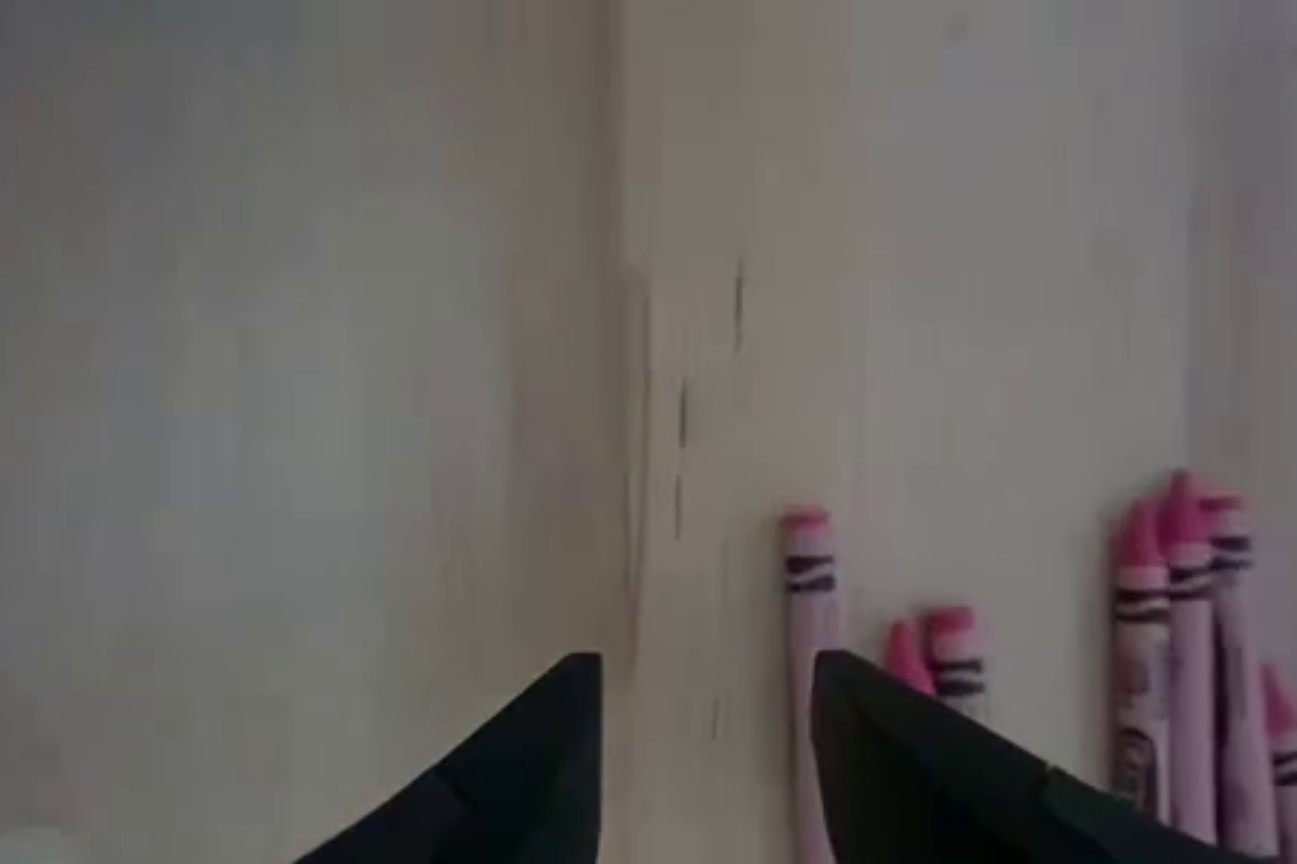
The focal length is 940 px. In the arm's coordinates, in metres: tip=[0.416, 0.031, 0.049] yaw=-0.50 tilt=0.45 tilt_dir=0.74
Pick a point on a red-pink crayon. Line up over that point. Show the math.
Red-pink crayon: pixel (810, 567)
Spot straight below the gripper: (638, 651)
Error right in the picture: about 0.030 m
Error up in the picture: about 0.015 m
Picture right, in the arm's axes = (cos(yaw), sin(yaw)) = (cos(-0.50), sin(-0.50)) = (0.878, -0.479)
Picture up, in the arm's axes = (-sin(yaw), cos(yaw)) = (0.479, 0.878)
Move = error right * picture right + error up * picture up = 0.030 * (0.878, -0.479) + 0.015 * (0.479, 0.878) = (0.034, -0.001) m
Target = tip + move = (0.416, 0.031) + (0.034, -0.001) = (0.450, 0.030) m
Distance to move = sqrt(0.034^2 + (-0.001)^2) = 0.034 m
Lined up before moving (within 0.02 m)? 0.034 >= 0.02, so no
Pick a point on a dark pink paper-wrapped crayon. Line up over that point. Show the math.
Dark pink paper-wrapped crayon: pixel (1182, 518)
Spot straight below the gripper: (638, 651)
Error right in the picture: about 0.104 m
Error up in the picture: about 0.025 m
Picture right, in the arm's axes = (cos(yaw), sin(yaw)) = (cos(-0.50), sin(-0.50)) = (0.878, -0.479)
Picture up, in the arm's axes = (-sin(yaw), cos(yaw)) = (0.479, 0.878)
Move = error right * picture right + error up * picture up = 0.104 * (0.878, -0.479) + 0.025 * (0.479, 0.878) = (0.103, -0.028) m
Target = tip + move = (0.416, 0.031) + (0.103, -0.028) = (0.519, 0.003) m
Distance to move = sqrt(0.103^2 + (-0.028)^2) = 0.107 m
Lined up before moving (within 0.02 m)? 0.107 >= 0.02, so no
